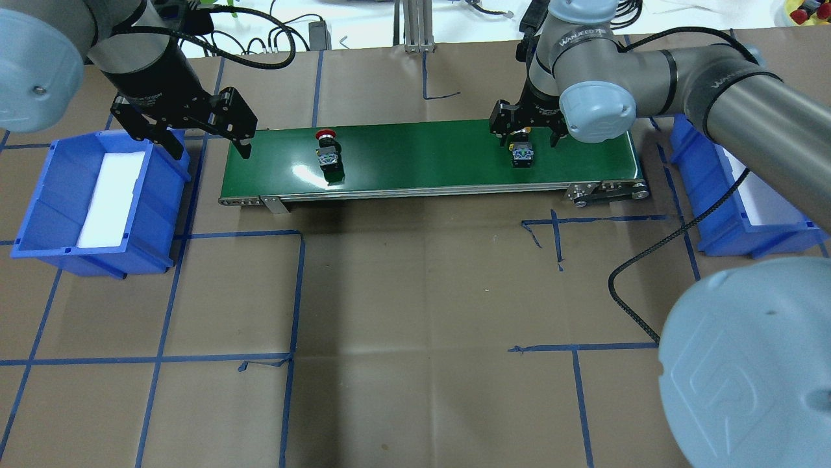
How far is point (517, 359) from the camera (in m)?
0.774
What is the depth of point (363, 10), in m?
1.245
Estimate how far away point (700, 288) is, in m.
0.250
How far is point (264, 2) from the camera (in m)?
1.291
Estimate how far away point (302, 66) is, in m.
1.079
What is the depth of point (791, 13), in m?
1.136
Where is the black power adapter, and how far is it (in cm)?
(320, 38), 120.9 cm
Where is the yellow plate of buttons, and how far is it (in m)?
(802, 12), 1.126 m
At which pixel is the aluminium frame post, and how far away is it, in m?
(418, 19), 0.987 m
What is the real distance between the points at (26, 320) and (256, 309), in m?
0.440
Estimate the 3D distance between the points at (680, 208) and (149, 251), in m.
0.991
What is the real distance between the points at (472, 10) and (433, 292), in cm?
82.0
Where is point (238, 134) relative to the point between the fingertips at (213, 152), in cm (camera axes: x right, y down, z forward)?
5.3, -1.2, -5.0
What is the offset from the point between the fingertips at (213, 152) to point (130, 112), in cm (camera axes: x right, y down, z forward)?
-5.9, -3.2, -7.9
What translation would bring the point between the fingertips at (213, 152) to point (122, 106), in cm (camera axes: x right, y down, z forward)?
-6.2, -3.6, -8.8
